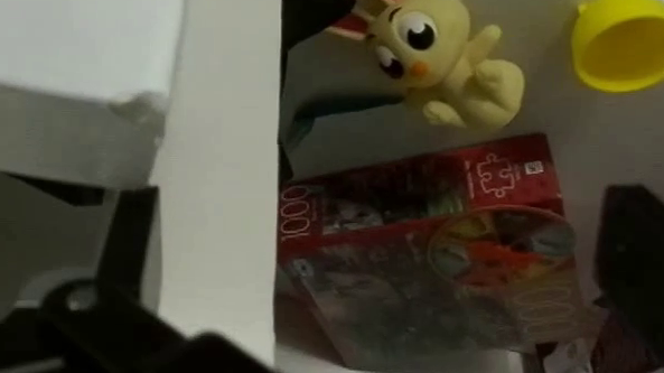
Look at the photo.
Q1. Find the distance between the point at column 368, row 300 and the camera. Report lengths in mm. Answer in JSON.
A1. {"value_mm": 649}

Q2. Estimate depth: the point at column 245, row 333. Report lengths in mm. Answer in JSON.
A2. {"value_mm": 209}

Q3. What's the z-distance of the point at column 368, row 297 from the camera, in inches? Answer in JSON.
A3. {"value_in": 25.3}

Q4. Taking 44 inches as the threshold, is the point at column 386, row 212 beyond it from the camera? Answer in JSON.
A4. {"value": false}

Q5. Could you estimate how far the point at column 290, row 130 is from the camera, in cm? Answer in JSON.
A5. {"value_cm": 54.1}

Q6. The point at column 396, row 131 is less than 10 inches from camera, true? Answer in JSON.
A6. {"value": false}

